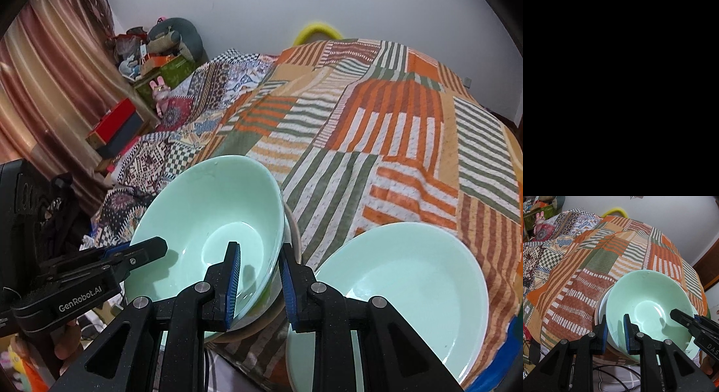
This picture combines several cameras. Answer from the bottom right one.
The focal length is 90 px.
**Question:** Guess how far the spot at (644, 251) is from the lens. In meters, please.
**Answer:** Depth: 0.344 m.

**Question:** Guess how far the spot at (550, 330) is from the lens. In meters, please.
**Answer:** Depth: 0.147 m.

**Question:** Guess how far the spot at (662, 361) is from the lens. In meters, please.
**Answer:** Depth: 0.053 m.

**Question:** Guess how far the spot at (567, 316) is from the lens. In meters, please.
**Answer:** Depth: 0.164 m.

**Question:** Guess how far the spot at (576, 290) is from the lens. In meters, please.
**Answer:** Depth: 0.194 m.

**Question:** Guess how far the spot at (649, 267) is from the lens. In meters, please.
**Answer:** Depth: 0.304 m.

